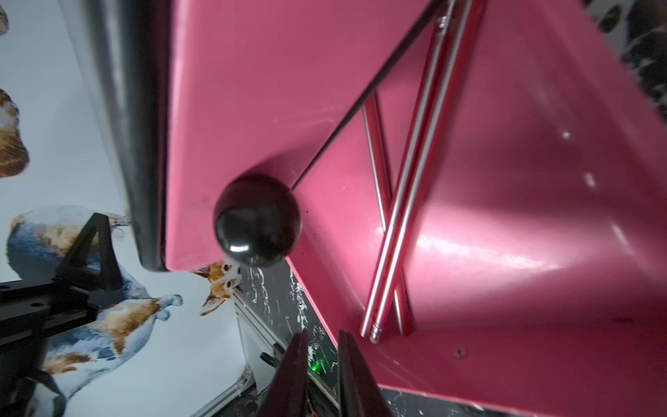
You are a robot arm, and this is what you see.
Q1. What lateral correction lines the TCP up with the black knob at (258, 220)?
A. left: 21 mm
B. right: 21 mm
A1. A

